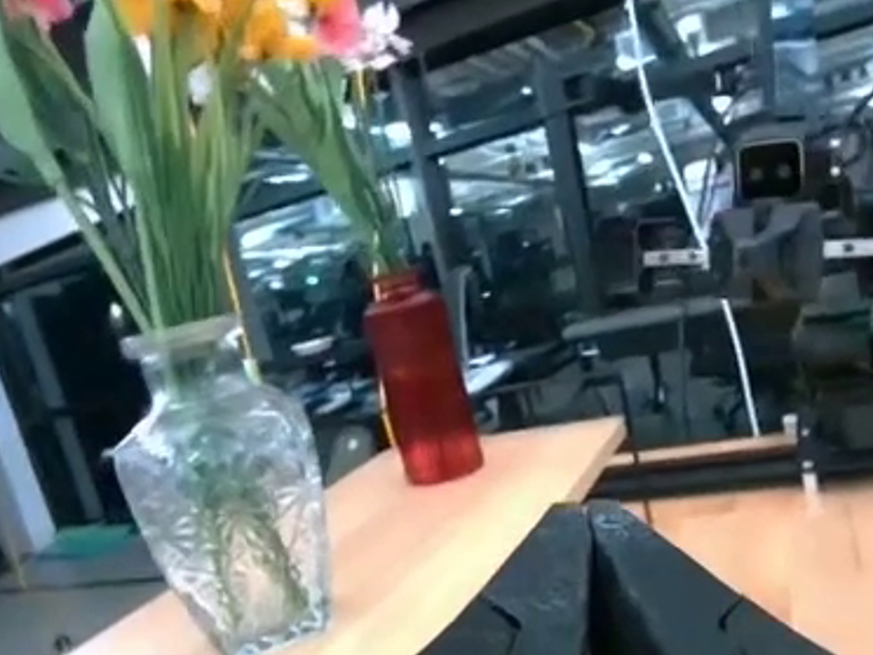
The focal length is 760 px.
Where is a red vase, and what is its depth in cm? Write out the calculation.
Position in the image: (407, 327)
Edge pixels: (384, 387), (459, 367)
Size in the image = √((459 - 384)² + (387 - 367)²) = 78 px
True size ≈ 4.8 cm
Depth = focal length × true size / size in the image = 760 × 4.8 / 78 = 46.8 cm
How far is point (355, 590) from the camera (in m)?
0.338
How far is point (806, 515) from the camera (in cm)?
65.3
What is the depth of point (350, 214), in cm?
45.0
